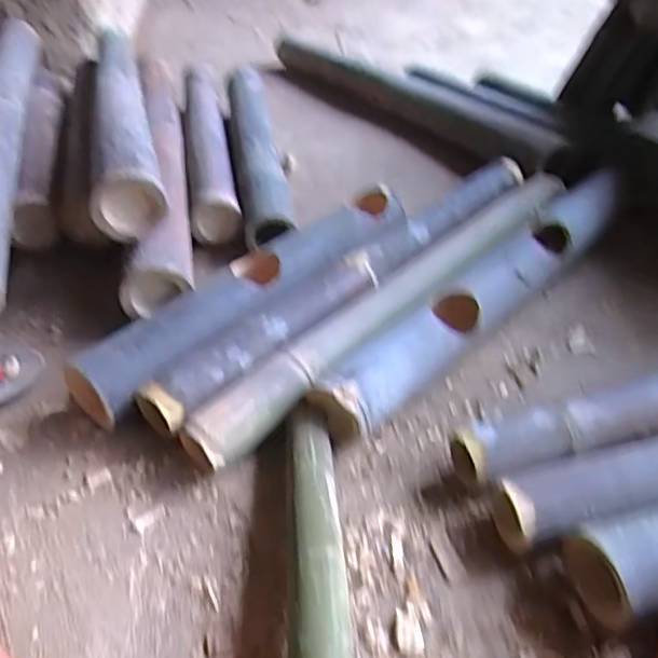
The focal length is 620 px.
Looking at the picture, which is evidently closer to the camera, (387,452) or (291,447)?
(291,447)

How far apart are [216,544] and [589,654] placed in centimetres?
30.1

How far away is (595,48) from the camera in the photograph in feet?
3.270

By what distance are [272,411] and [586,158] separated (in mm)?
575

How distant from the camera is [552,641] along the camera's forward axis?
46.8cm

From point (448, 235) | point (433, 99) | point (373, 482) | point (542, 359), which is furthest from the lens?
point (433, 99)

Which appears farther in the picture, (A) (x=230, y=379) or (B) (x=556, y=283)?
(B) (x=556, y=283)

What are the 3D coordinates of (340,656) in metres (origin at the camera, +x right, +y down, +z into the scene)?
(0.007, 0.213, 0.402)

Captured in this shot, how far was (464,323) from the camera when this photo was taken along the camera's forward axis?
2.134 feet

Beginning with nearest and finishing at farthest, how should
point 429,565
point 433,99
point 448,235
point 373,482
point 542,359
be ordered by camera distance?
1. point 429,565
2. point 373,482
3. point 542,359
4. point 448,235
5. point 433,99

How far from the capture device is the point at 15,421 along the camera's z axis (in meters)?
0.626

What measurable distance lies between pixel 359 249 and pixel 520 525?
0.371m

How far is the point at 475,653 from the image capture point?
0.462 metres

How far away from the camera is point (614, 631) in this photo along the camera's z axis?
44.1 centimetres

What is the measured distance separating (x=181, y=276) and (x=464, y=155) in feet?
1.771

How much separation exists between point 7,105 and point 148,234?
41.3 cm

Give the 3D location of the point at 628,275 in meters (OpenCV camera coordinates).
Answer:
(0.365, -0.065, 0.754)

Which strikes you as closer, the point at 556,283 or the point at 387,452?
the point at 387,452

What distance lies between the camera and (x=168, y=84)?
1199 millimetres

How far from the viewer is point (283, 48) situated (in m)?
1.362

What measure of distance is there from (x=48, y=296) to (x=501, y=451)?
60.6 centimetres

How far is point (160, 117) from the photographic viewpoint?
1.001m

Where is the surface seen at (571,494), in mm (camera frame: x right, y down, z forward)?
(193, 132, 494)
